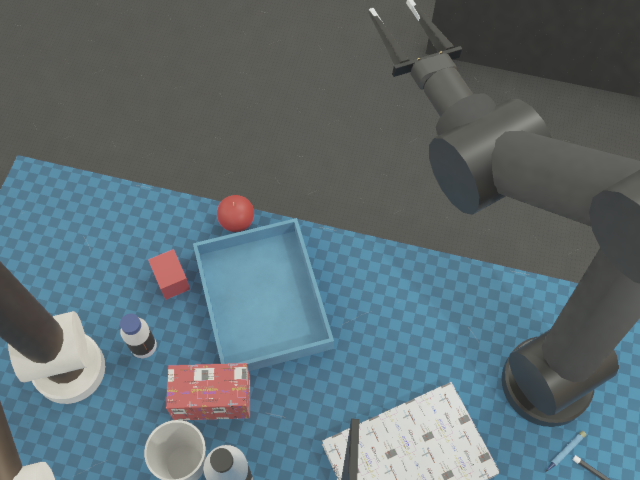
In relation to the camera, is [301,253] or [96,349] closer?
[96,349]

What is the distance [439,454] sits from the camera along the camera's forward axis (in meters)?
1.21

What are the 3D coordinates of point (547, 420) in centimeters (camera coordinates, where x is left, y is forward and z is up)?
(-34.7, 122.7, -27.5)

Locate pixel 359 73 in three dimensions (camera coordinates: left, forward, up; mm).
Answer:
(-125, 2555, 529)

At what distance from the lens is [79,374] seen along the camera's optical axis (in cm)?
124.9

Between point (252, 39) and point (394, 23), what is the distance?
18.48 inches

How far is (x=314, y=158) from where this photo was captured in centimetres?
241.4

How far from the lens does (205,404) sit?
1189 mm

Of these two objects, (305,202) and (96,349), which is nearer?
(96,349)

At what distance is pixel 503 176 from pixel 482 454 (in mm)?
480

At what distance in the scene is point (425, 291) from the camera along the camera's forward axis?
1355 millimetres

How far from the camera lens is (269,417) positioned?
49.58 inches

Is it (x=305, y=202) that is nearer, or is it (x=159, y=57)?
(x=305, y=202)

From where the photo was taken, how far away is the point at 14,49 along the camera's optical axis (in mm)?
2589

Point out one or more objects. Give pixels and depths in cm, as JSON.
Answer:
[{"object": "bottle", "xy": [226, 464], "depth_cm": 105.3}]

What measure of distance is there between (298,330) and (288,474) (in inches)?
9.06

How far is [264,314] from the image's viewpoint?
1.33 meters
